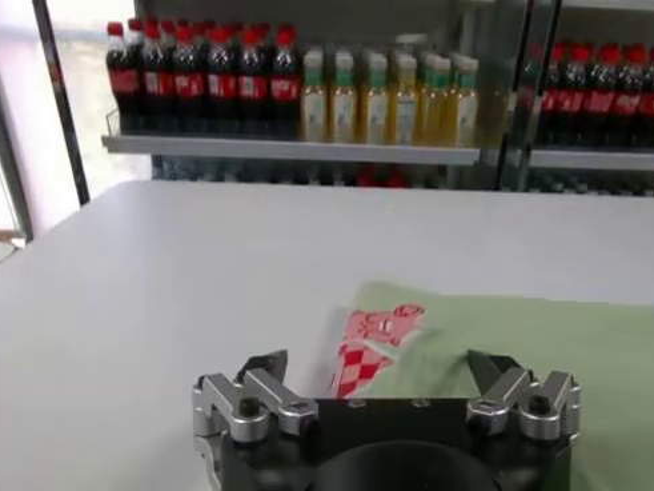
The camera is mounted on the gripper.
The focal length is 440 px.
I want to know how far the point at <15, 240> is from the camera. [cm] 190.0 cm
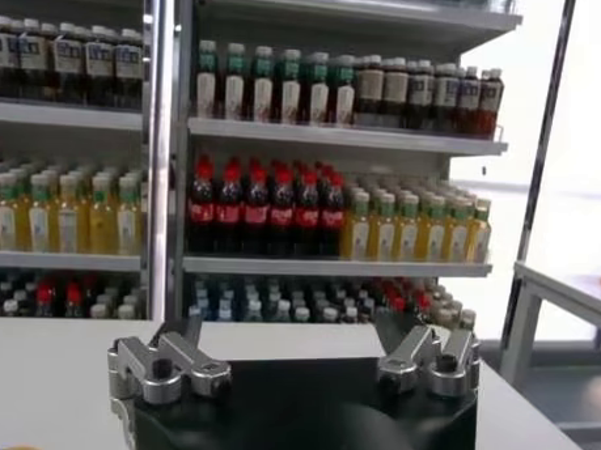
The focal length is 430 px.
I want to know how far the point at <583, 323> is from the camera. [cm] 220.7 cm
